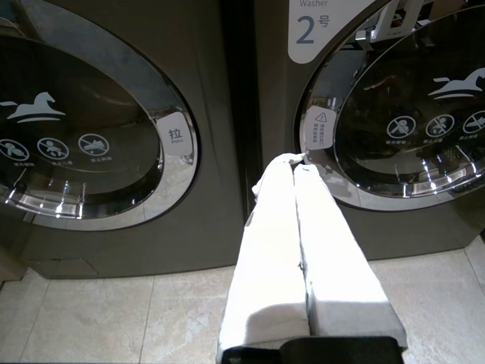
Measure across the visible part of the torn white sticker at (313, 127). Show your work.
Actual size ≈ 5.5 cm
Edge pixels: (303, 126), (332, 130)
Apparent size = √((332 − 303)² + (130 − 126)²) = 29 px
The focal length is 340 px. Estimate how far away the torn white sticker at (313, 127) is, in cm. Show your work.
Distance from the camera = focal length × actual size / apparent size = 340 × 5.5 / 29 = 64.5 cm
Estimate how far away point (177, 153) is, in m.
0.664
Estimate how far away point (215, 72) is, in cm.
55.3
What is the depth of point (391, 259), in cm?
108.1
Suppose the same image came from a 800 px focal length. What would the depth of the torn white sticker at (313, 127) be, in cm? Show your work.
Distance from the camera = focal length × actual size / apparent size = 800 × 5.5 / 29 = 151.7 cm
